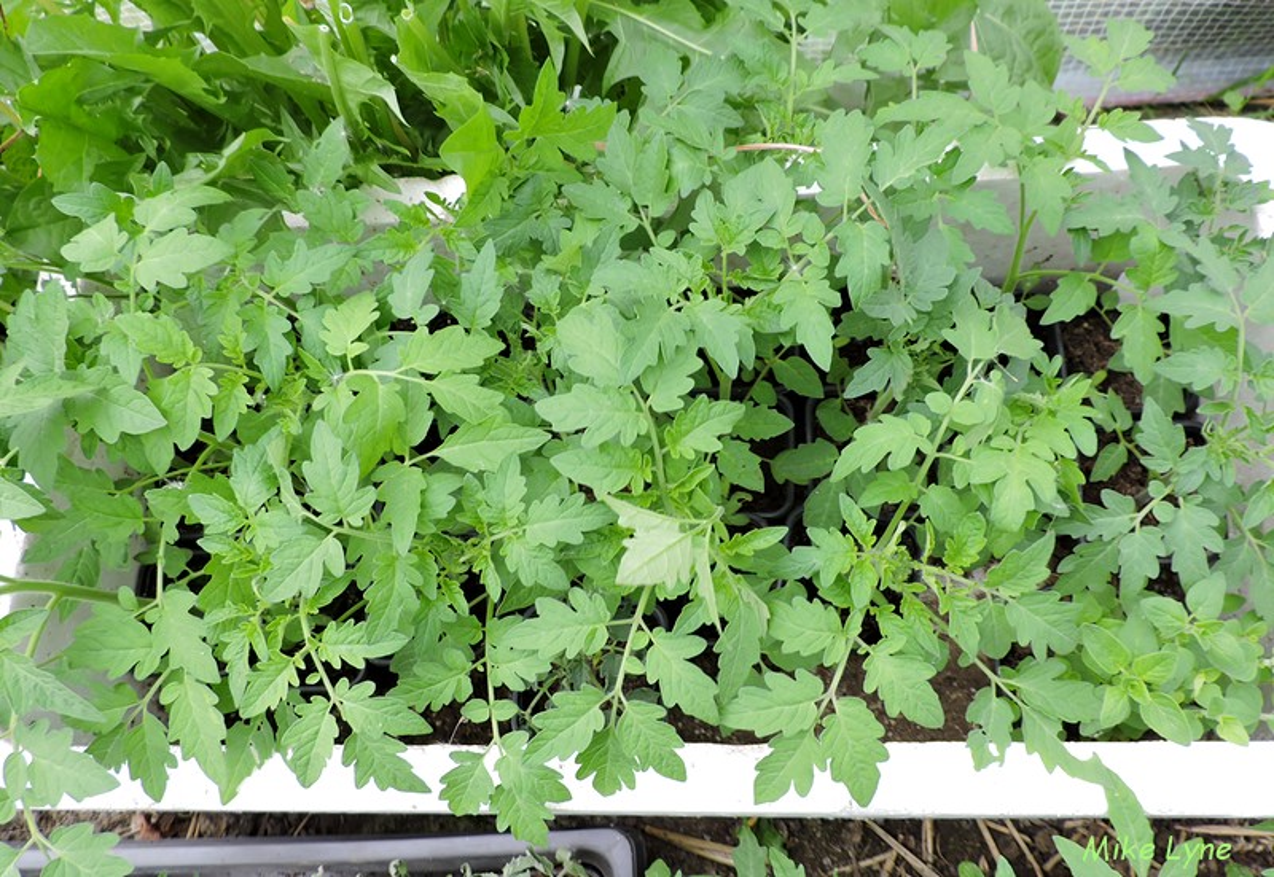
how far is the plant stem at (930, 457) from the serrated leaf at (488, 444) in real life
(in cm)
My estimate is 20.2 centimetres.
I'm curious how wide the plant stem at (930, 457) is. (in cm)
I'd say 0.5 centimetres.
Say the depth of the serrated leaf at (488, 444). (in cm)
Around 56.2 centimetres.
